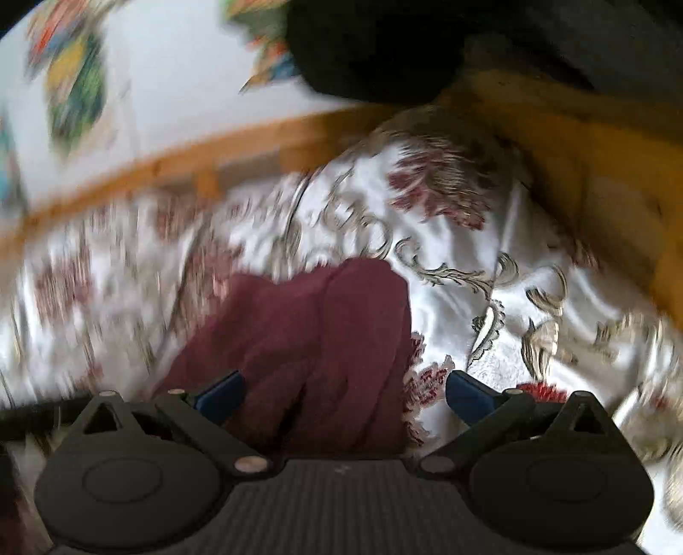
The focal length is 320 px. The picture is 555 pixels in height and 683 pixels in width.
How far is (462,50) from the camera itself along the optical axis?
26.5cm

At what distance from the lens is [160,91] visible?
50.9 centimetres

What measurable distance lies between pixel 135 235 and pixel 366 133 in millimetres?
498

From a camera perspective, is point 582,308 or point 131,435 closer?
point 131,435

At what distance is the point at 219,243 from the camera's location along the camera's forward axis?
43.1 centimetres

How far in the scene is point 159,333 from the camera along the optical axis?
0.336 meters

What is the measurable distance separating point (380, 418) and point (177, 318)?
0.300m

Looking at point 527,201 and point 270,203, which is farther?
point 270,203

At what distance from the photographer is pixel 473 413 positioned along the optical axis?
0.329 feet

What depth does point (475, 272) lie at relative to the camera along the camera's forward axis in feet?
0.950

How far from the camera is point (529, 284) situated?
21.0 centimetres

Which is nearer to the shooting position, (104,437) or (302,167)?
(104,437)

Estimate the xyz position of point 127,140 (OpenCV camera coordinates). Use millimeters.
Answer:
(-524, -376, 558)

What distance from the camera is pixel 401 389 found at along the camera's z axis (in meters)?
0.199

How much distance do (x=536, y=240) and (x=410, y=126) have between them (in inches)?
10.16

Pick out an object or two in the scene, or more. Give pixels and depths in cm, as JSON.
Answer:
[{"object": "bedspread", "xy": [512, 299], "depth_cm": 20.2}]

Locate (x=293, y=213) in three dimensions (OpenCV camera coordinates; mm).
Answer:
(-76, -120, 443)

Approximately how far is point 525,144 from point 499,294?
0.885 ft
